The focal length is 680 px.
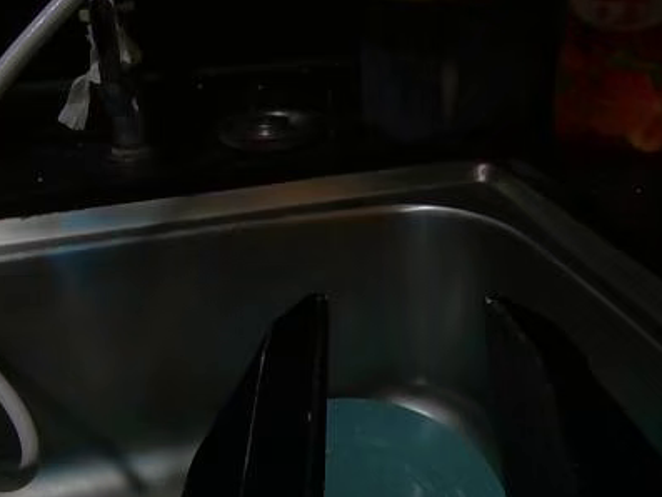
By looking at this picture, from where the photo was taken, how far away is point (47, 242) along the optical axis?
1.459 ft

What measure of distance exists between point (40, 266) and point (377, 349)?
0.245 m

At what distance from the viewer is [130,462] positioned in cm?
50.6

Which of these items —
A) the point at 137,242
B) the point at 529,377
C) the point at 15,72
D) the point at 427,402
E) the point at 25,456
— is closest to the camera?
the point at 529,377

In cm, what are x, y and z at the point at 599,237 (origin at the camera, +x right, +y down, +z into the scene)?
(15.9, -0.7, 39.9)

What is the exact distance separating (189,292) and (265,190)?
0.088 m

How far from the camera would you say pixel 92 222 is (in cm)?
45.5

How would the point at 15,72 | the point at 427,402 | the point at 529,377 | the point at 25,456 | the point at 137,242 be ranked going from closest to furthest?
1. the point at 529,377
2. the point at 15,72
3. the point at 25,456
4. the point at 137,242
5. the point at 427,402

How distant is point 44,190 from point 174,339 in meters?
0.133

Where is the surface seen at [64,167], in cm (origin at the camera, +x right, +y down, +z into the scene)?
(-19.0, -5.8, 49.0)

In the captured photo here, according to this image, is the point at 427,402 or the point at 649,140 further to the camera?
the point at 427,402

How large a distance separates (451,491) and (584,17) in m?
0.336

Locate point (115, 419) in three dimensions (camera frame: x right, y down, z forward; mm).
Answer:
(-153, 121, 498)

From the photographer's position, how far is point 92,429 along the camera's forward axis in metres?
0.497

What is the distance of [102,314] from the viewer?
46.5cm

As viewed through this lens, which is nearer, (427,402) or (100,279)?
(100,279)

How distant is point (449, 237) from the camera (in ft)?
1.594

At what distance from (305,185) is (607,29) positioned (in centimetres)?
23.1

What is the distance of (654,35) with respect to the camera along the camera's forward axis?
428 mm

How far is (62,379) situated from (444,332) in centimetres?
27.1

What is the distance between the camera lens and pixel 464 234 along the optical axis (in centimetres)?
48.0

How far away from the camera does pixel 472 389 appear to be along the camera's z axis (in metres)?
0.509

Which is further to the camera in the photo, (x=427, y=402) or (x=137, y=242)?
(x=427, y=402)
